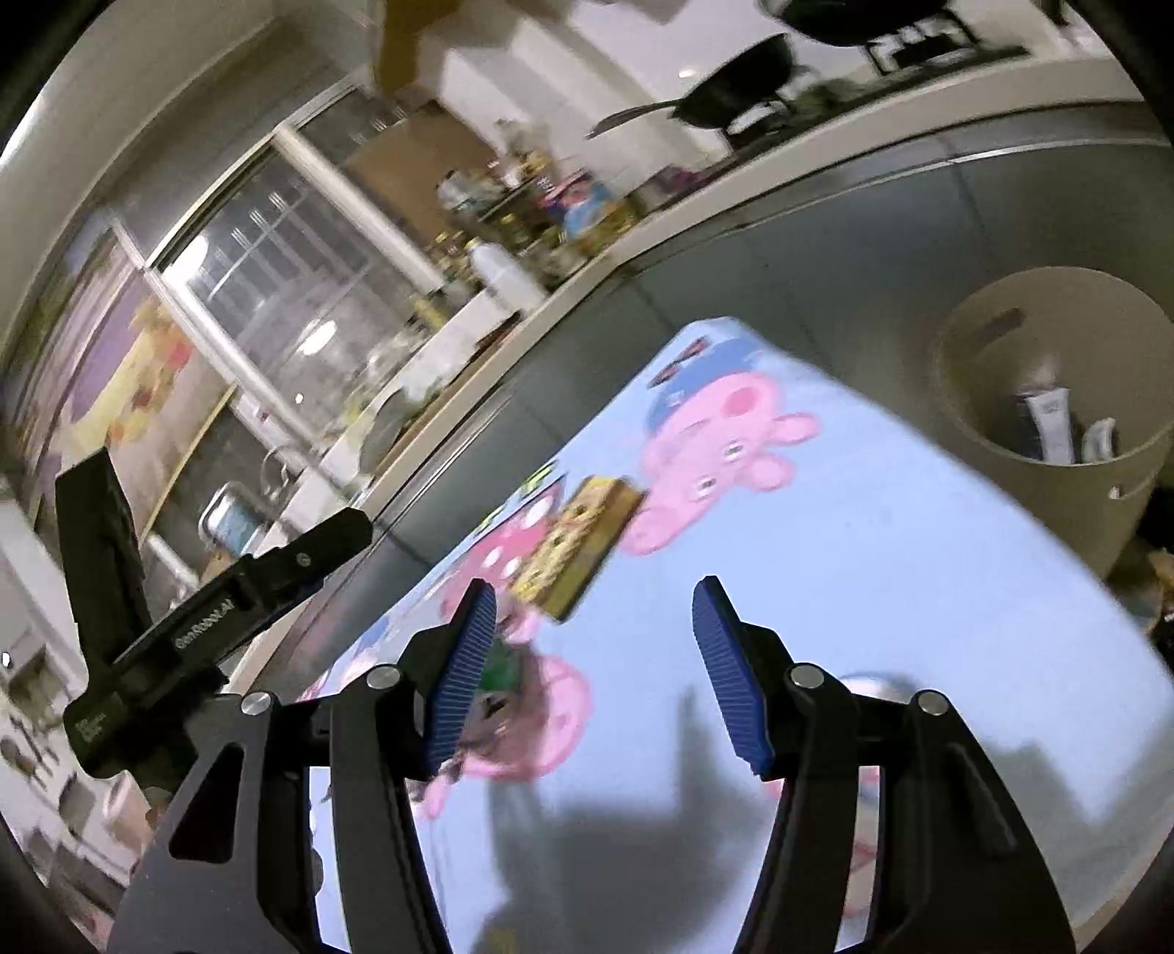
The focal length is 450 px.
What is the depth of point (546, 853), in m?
0.18
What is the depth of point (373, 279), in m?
1.41
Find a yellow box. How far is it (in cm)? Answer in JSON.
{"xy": [580, 548], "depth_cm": 33.1}
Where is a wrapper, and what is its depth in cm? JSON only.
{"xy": [505, 665], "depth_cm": 28.3}
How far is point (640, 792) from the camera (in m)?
0.18
